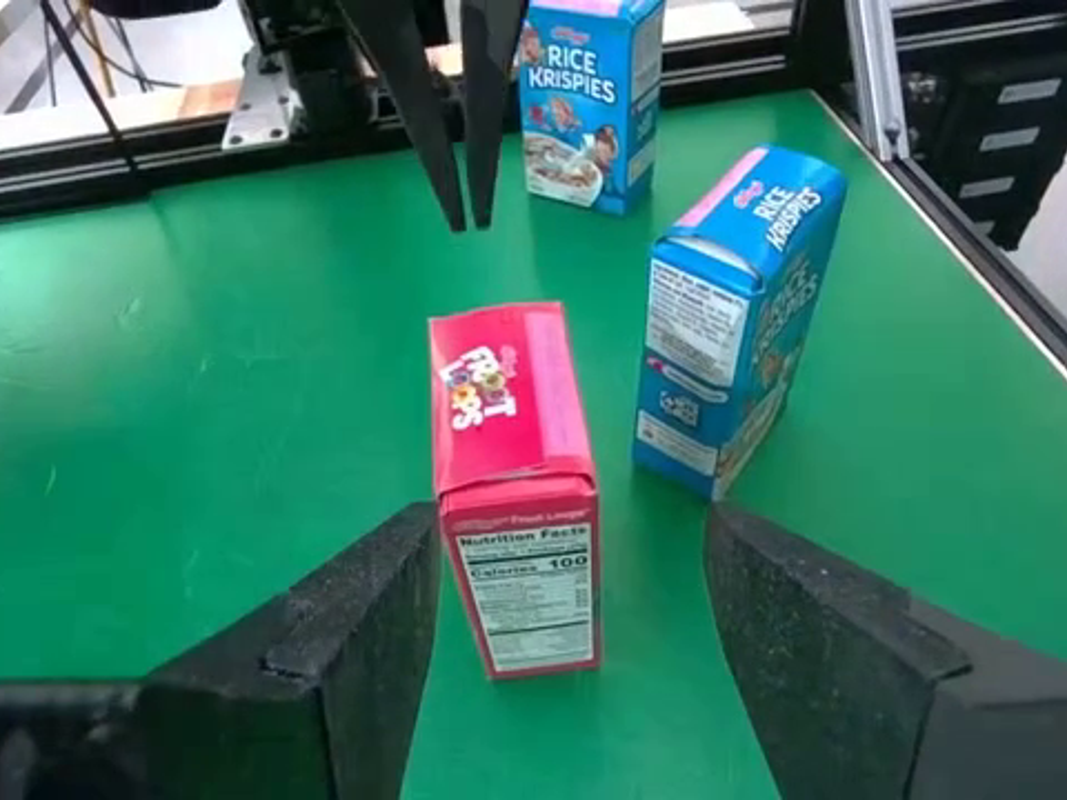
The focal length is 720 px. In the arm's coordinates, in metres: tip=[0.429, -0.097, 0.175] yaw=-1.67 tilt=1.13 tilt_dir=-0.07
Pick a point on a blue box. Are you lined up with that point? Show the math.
Blue box: pixel (587, 52)
Spot straight below the gripper: below the image
Offset right in the image ≈ 0.029 m
Offset up in the image ≈ 0.346 m
Image right, in the arm's axes = (cos(yaw), sin(yaw)) = (cos(-1.67), sin(-1.67)) = (-0.099, -0.995)
Image up, in the arm's axes = (-sin(yaw), cos(yaw)) = (0.995, -0.099)
Move = offset right · image right + offset up · image up = 0.029 · (-0.099, -0.995) + 0.346 · (0.995, -0.099) = (0.341, -0.063) m
Target = tip + move = (0.429, -0.097) + (0.341, -0.063) = (0.770, -0.160) m
Distance to move = √(0.341² + (-0.063)²) = 0.347 m
Lined up (within 0.02 m)? 0.347 ≥ 0.02, so no
